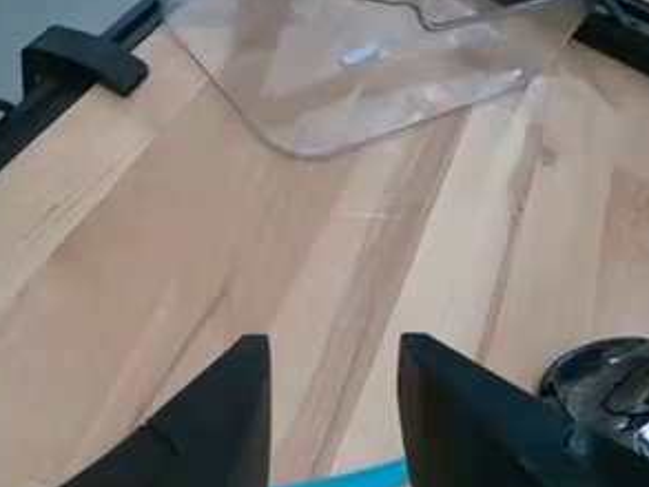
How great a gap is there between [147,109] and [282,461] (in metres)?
0.193

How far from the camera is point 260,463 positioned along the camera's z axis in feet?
0.286

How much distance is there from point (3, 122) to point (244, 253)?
0.131 meters

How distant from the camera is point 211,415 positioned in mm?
75

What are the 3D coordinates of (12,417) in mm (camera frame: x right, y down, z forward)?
(-111, 62, 243)

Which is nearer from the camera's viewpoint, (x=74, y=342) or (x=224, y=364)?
(x=224, y=364)

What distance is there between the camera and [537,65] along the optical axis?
0.479 metres

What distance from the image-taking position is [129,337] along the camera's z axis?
0.910 feet

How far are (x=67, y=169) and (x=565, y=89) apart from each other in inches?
13.42

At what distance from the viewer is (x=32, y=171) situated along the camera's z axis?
0.313 meters

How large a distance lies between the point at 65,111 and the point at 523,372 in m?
0.250

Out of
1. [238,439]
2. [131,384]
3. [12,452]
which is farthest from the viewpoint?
[131,384]

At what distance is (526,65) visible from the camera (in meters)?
0.466

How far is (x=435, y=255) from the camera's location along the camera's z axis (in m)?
0.360

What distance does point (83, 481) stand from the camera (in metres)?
0.061

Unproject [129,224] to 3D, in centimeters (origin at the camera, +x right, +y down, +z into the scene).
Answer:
(-8.7, -0.8, 31.2)

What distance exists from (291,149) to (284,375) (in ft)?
0.430

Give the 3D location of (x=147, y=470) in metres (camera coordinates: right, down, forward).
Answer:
(-0.016, 0.020, 0.063)

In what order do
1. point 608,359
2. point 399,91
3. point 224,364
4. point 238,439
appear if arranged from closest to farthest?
point 238,439
point 224,364
point 608,359
point 399,91

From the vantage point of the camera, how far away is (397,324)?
0.326 m

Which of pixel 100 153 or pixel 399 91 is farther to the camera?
pixel 399 91

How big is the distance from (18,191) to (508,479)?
283mm

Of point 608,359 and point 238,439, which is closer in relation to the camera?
point 238,439
